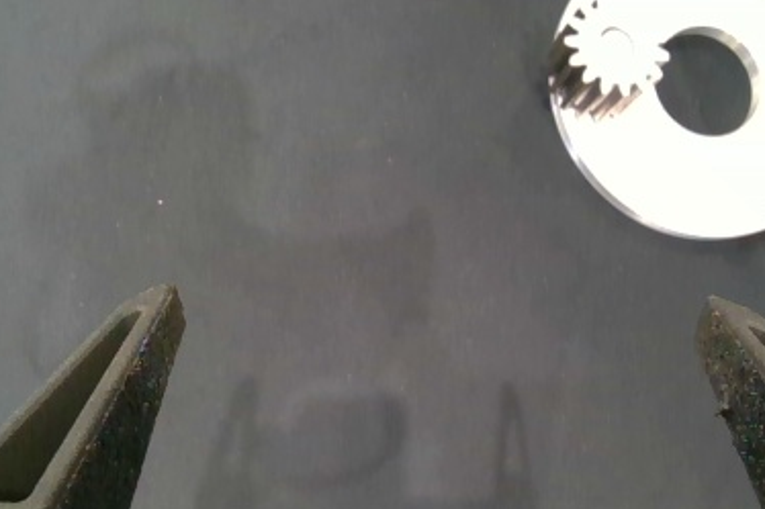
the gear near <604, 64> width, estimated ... 4.2 centimetres
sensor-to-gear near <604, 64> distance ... 25.7 centimetres
